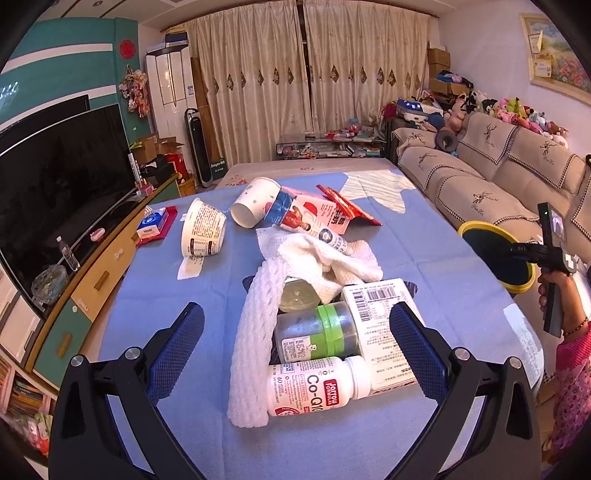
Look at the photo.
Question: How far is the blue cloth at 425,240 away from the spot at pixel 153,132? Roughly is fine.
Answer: 273 centimetres

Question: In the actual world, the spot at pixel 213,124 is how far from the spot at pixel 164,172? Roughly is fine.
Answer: 108 centimetres

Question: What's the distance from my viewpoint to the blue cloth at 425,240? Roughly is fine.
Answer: 33 centimetres

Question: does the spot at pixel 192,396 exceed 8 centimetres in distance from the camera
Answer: yes

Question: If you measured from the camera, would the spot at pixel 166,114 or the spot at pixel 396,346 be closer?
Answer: the spot at pixel 396,346

